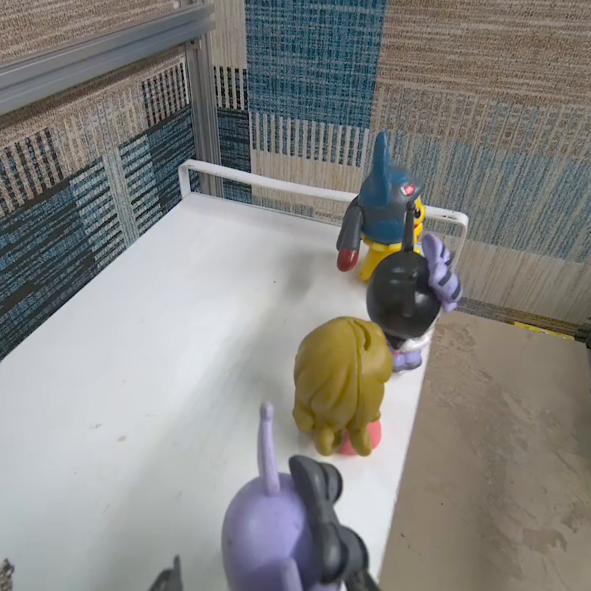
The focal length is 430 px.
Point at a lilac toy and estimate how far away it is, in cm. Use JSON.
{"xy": [272, 563], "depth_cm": 10.4}
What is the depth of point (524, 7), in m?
0.524
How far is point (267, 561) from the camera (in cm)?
10.5
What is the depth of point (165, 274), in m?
0.266
